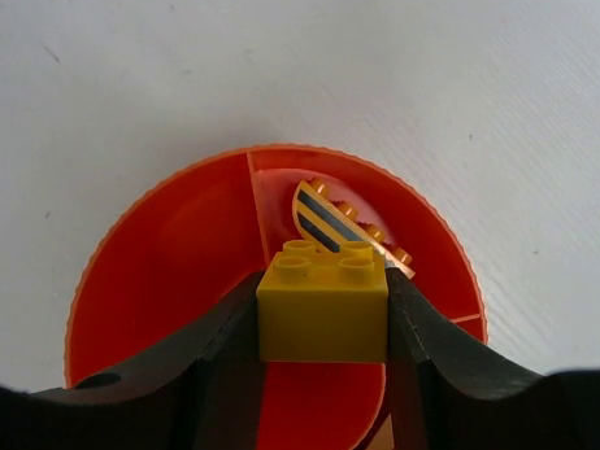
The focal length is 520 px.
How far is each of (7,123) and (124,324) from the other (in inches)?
5.47

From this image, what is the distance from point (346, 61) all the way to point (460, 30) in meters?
0.067

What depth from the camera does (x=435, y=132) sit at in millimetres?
278

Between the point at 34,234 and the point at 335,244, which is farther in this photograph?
the point at 34,234

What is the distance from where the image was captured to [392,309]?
0.362ft

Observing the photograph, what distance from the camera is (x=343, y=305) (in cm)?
12.2

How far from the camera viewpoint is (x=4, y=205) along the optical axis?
0.272 meters

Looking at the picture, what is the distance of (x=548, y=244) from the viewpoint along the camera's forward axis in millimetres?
283

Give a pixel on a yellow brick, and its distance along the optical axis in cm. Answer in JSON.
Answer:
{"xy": [324, 307], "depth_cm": 12.2}

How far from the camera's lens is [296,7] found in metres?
0.273

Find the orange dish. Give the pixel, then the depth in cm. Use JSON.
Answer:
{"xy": [135, 256], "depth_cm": 19.5}

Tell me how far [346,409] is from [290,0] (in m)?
0.209

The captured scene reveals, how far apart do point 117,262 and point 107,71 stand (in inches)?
5.00

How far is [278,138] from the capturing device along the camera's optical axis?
27.5 centimetres

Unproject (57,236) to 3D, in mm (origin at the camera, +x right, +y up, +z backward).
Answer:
(-123, -6, -273)

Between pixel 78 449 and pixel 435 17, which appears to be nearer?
pixel 78 449

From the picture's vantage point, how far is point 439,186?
0.916ft

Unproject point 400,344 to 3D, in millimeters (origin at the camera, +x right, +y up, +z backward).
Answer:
(19, -22, -96)

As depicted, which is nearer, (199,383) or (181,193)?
(199,383)
